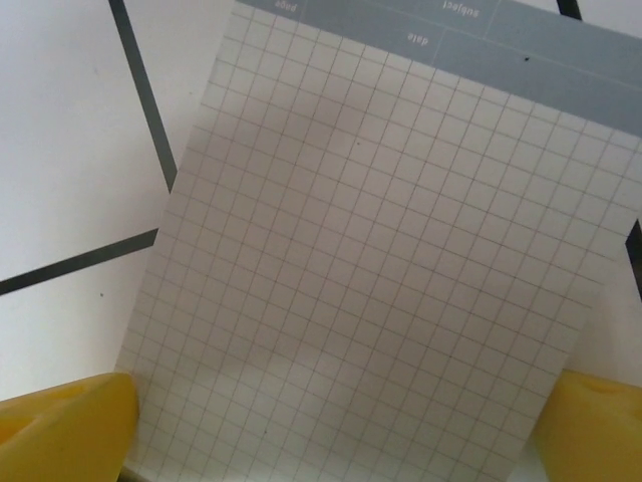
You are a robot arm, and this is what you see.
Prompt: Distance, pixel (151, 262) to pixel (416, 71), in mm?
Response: Measured point to point, pixel (151, 262) and pixel (416, 71) are 76 millimetres apart.

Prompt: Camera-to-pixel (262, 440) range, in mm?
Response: The depth at pixel (262, 440) is 96 millimetres.

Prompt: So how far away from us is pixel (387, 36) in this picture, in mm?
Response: The depth of pixel (387, 36) is 85 millimetres.

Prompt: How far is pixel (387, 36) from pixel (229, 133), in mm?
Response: Straight-line distance, pixel (387, 36) to pixel (229, 133): 41 millimetres.

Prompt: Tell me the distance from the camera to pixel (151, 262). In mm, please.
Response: Pixel (151, 262) appears at a camera distance of 98 millimetres.

